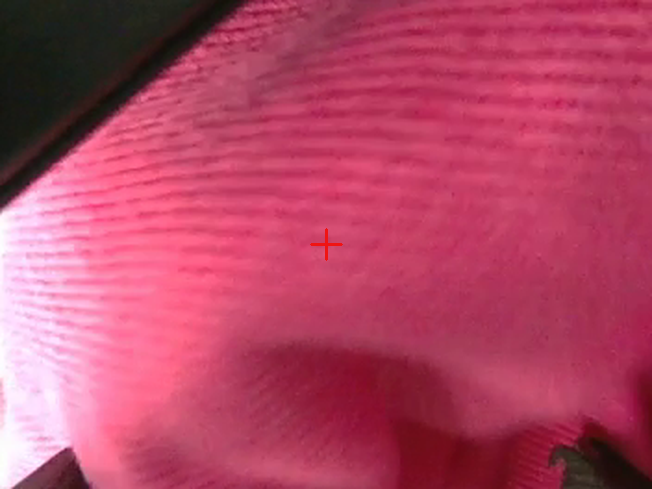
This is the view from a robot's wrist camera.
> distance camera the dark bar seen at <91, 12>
5.0 cm
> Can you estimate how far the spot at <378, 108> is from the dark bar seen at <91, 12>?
2.5 cm
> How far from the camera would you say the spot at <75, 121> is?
5.1 cm
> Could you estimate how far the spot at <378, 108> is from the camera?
6.3 cm
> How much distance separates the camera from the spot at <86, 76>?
5.0 cm
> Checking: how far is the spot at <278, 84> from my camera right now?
6.4 cm
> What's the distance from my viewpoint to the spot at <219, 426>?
7.7 cm
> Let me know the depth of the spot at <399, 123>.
6.3 cm
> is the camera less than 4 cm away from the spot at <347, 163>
No
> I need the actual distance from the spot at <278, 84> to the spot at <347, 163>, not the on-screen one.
0.9 cm
